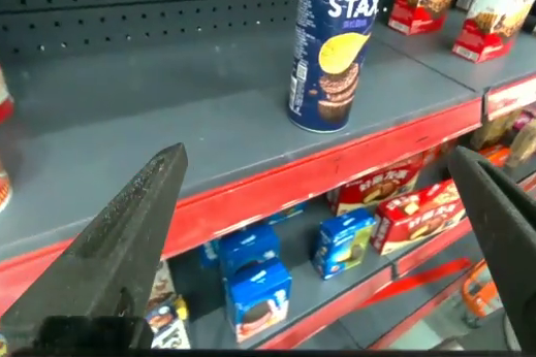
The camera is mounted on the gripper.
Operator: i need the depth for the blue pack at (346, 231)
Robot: 60.2 cm
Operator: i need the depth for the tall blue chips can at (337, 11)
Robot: 25.7 cm
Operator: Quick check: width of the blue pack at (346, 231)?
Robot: 11.8 cm
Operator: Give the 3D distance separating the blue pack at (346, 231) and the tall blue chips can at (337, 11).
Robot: 41.7 cm
